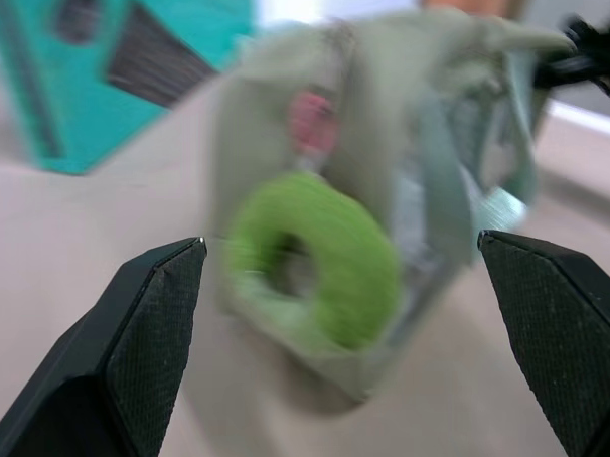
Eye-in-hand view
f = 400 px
please estimate depth for pixel (181, 292)
[inches] around 3.4 in
Range to pixel (168, 343)? [inches] around 3.0 in
How far is pixel (156, 26) from me, looking through this camera? [inches] around 15.6 in
What is the distance between the camera and pixel (116, 412)? [inches] around 2.3 in
For this image, determine the depth of pixel (30, 67). [inches] around 10.9 in
